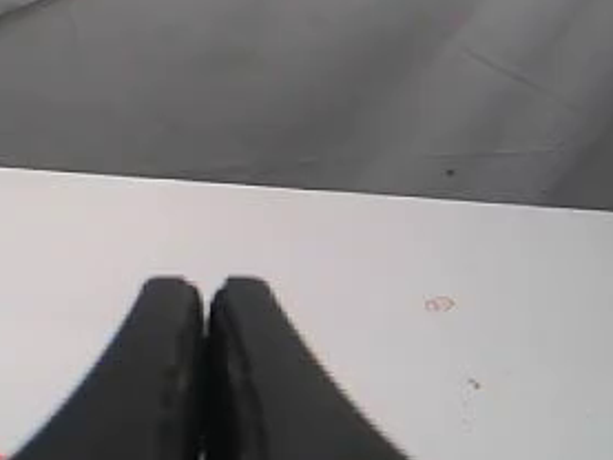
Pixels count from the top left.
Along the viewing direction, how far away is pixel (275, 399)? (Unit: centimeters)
Its depth is about 9.0 cm.
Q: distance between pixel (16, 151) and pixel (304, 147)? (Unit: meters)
roughly 0.275 m
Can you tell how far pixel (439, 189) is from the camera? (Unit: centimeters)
103.1 cm from the camera.
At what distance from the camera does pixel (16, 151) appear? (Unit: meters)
Estimated at 1.020 m.
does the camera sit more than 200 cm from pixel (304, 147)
no
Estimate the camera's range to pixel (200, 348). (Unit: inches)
It's 3.9 in away.
